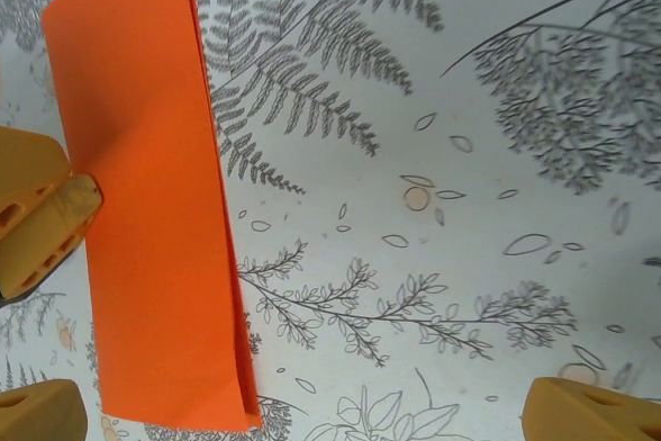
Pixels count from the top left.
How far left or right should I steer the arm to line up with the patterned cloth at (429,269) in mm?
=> right: 37 mm
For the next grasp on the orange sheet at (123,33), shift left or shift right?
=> left
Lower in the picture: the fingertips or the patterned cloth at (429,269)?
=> the fingertips
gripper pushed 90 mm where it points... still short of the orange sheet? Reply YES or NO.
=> YES
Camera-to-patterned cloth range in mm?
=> 129 mm
